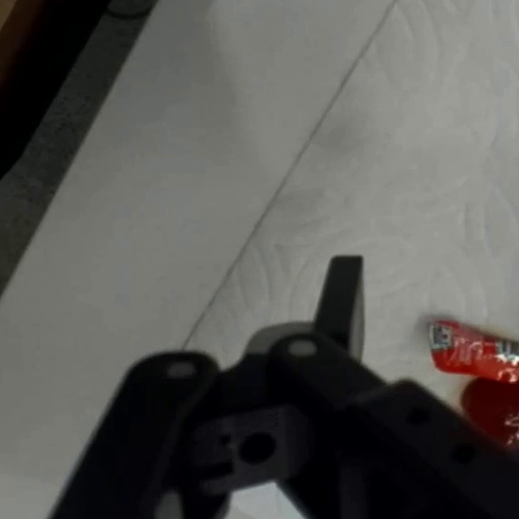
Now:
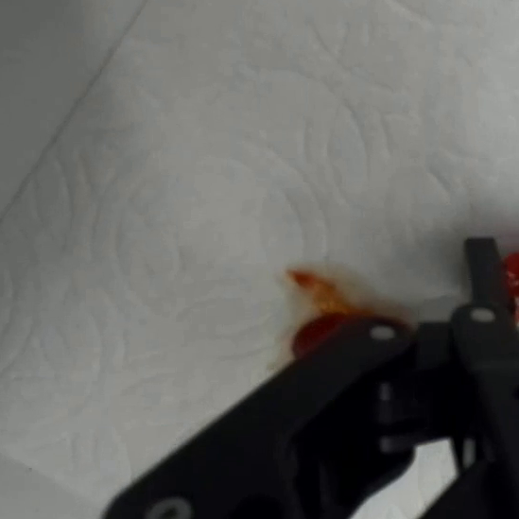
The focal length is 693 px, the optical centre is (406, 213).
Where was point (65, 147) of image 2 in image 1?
[263, 238]
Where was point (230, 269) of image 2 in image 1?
[404, 335]
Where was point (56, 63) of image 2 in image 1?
[254, 171]
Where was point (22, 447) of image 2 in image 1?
hidden
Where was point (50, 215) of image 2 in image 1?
[253, 296]
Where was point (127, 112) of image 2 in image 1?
[313, 207]
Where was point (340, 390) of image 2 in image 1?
on the gripper
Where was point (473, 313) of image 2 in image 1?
on the gripper
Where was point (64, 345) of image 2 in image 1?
hidden
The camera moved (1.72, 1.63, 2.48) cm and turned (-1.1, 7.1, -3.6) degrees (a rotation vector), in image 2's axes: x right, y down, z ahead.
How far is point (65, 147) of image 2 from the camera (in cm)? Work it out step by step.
In image 1: (263, 238)
Lens distortion: small
Without the rotation = (263, 238) rotated by (1.1, -7.1, 3.6) degrees = (170, 213)
Disparity in x = 170 - 65 = 105 px
Pixels from centre = 170 - 406 = -236 px
Depth = (focal length * move right - pixels from centre * move ahead) / disparity = (693 * 1.72 - (-236) * 2.48) / 105 = (1191.96 - (-585.28)) / 105 = 1777.24 / 105 = 16.9 cm
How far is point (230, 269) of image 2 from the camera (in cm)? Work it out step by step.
In image 1: (404, 335)
Lens distortion: small
Without the rotation = (404, 335) rotated by (1.1, -7.1, 3.6) degrees = (311, 319)
Disparity in x = 311 - 230 = 81 px
Pixels from centre = 311 - 406 = -95 px
Depth = (focal length * move right - pixels from centre * move ahead) / disparity = (693 * 1.72 - (-95) * 2.48) / 81 = (1191.96 - (-235.6)) / 81 = 1427.56 / 81 = 17.6 cm
